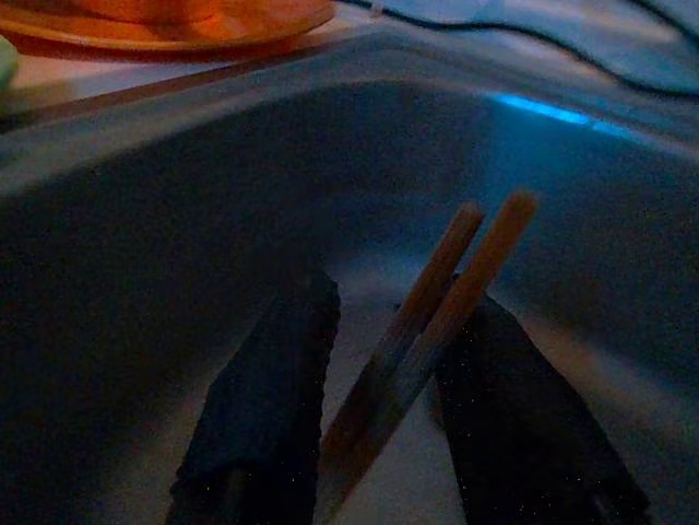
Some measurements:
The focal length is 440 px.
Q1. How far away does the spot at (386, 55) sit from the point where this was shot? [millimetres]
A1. Depth: 308 millimetres.

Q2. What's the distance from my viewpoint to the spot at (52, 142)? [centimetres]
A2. The camera is 16.3 centimetres from the spot at (52, 142).

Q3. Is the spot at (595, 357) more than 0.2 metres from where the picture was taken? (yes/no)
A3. yes

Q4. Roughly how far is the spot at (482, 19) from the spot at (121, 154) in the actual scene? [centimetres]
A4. Looks like 31.0 centimetres.

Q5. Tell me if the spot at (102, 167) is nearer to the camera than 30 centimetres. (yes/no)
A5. yes

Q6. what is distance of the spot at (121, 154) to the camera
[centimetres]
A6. Depth: 17.2 centimetres.

